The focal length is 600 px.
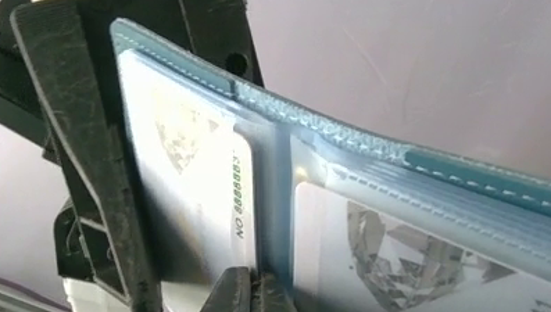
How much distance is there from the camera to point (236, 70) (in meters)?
0.209

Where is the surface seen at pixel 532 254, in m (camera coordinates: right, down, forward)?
(0.041, 0.016, 0.097)

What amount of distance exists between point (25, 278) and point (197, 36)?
647 millimetres

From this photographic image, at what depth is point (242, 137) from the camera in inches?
5.09

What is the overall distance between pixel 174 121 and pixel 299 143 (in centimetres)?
3.9

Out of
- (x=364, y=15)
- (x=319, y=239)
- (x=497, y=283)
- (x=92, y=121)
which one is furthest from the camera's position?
(x=364, y=15)

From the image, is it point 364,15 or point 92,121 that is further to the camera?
point 364,15

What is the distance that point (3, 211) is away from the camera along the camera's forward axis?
2.358 ft

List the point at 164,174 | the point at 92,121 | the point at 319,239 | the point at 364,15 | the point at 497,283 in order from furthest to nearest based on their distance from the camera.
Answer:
the point at 364,15 → the point at 92,121 → the point at 164,174 → the point at 319,239 → the point at 497,283

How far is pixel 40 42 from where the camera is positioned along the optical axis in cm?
19.8

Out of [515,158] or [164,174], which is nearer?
[164,174]

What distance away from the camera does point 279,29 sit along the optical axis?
2.160 ft

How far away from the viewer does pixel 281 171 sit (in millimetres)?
127

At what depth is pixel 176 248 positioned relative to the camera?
0.533ft

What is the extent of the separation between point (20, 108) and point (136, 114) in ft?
0.559

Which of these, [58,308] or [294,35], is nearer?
[294,35]

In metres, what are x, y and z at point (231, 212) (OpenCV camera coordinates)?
(-0.011, 0.013, 0.141)

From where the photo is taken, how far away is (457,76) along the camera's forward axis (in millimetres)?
676

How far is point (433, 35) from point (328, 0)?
0.392 ft

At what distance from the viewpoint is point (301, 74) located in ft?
2.209

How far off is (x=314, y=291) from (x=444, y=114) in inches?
23.30

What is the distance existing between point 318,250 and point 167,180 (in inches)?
1.97

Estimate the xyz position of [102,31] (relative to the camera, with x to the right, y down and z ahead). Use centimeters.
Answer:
(-5.8, -4.1, 20.3)
